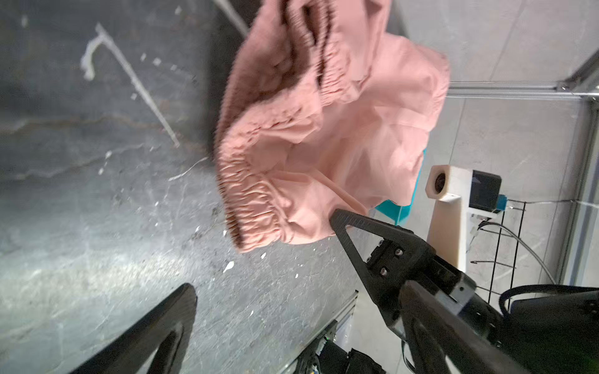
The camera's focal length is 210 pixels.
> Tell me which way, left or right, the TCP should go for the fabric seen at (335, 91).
right
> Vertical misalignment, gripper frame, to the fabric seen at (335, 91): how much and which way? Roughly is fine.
up by 7 centimetres
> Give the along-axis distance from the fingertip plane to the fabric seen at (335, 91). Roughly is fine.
about 14 centimetres
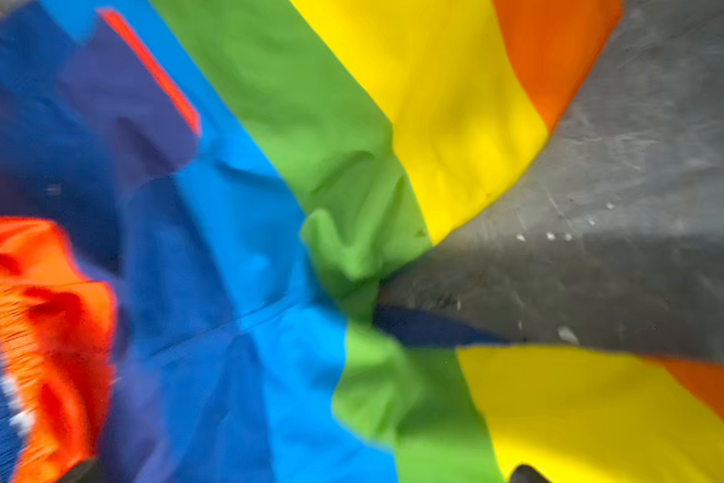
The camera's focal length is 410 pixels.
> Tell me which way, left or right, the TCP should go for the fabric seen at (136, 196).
left
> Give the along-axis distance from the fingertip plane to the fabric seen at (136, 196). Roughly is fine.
about 19 centimetres
